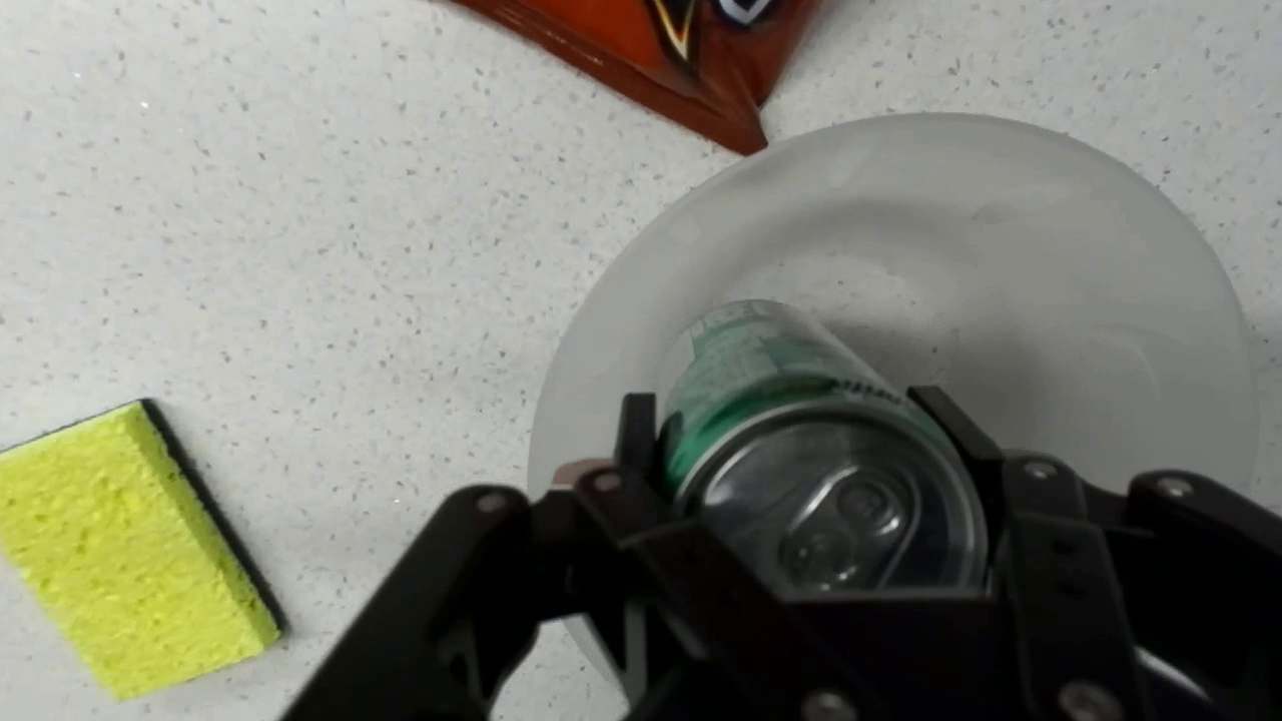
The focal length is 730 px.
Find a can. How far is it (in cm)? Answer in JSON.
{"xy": [812, 464], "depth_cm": 13.0}
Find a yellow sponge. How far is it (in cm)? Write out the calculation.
Position in the image: (117, 549)
Edge pixels: (47, 435), (194, 676)
Apparent size = √((194 - 47)² + (676 - 435)²) = 282 px
Real size ≈ 11.1 cm
Distance from the camera = focal length × real size / apparent size = 730 × 11.1 / 282 = 28.7 cm
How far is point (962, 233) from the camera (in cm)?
26.4
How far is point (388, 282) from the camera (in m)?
0.273
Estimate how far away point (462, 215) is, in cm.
26.7
